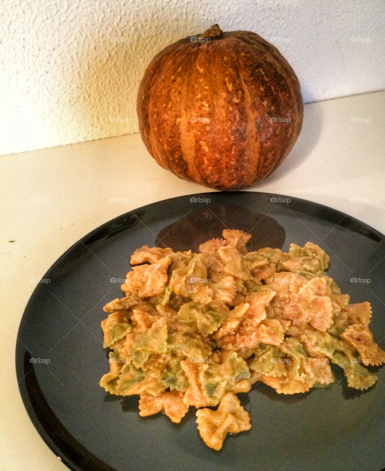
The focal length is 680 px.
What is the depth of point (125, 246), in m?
0.609
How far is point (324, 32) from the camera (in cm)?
79.1
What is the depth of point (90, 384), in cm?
50.9
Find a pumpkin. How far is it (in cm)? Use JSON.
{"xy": [220, 108], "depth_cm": 61.7}
